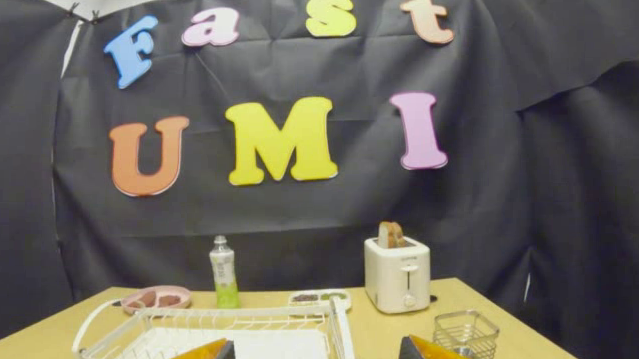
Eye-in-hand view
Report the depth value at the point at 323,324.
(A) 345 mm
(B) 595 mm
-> B
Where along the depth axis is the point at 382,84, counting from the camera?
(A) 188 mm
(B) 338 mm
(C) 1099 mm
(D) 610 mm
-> C
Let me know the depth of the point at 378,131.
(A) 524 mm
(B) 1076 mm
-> B
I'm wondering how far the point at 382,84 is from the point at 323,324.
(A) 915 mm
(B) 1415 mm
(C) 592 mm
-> A
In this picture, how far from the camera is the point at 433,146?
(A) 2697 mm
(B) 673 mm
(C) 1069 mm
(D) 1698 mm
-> C
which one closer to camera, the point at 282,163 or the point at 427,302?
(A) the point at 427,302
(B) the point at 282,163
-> A
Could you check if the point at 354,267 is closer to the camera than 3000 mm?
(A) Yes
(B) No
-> A
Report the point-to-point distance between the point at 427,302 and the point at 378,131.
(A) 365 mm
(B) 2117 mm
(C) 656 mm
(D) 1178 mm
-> C
